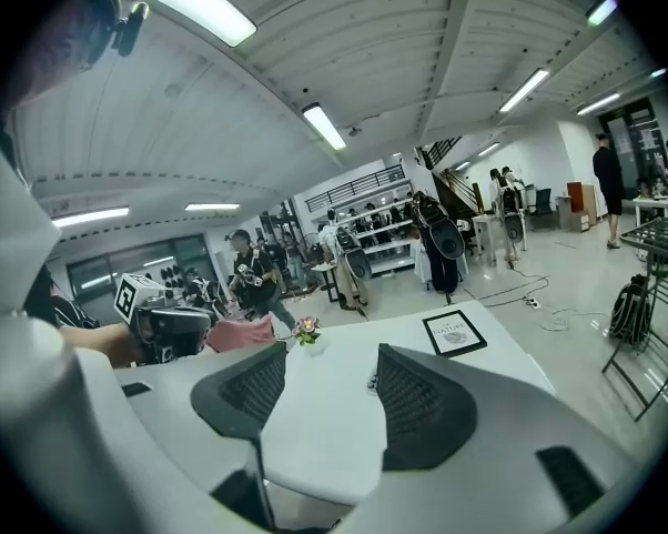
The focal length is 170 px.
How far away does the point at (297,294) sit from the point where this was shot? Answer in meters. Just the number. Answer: 4.41
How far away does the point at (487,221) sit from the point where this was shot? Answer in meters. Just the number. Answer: 2.19
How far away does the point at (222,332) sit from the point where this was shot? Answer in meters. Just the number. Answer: 1.25
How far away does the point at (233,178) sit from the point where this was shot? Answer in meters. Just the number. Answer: 2.72
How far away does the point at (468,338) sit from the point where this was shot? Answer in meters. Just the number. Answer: 0.41
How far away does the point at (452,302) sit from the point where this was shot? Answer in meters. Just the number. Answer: 1.81
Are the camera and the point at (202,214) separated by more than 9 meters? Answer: nope
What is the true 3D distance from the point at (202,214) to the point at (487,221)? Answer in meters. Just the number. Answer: 6.32
